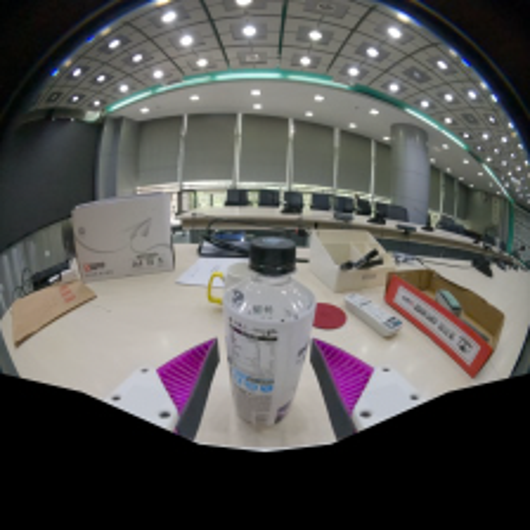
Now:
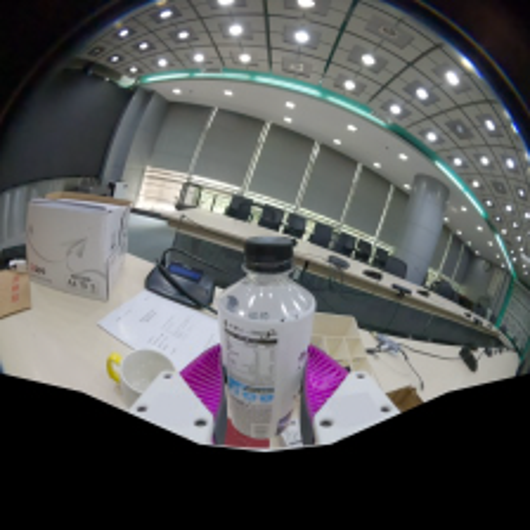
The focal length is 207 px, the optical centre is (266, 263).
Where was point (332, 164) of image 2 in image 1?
[310, 135]
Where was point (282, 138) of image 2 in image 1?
[257, 124]
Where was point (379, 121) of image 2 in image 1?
[342, 86]
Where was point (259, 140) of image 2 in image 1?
[235, 133]
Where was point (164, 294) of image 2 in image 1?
[221, 255]
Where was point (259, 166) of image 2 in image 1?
[243, 157]
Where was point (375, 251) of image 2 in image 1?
[374, 207]
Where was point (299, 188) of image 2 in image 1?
[286, 166]
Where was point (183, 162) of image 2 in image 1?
[170, 173]
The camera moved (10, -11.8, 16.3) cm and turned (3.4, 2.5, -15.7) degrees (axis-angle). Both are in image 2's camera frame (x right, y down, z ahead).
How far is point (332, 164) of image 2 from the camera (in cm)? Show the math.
Match in image 1: (310, 135)
Lens distortion: too large to triangulate
Depth by eye ≈ 464.5 cm
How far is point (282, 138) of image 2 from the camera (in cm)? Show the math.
Match in image 1: (257, 124)
Lens distortion: too large to triangulate
Depth by eye ≈ 433.3 cm
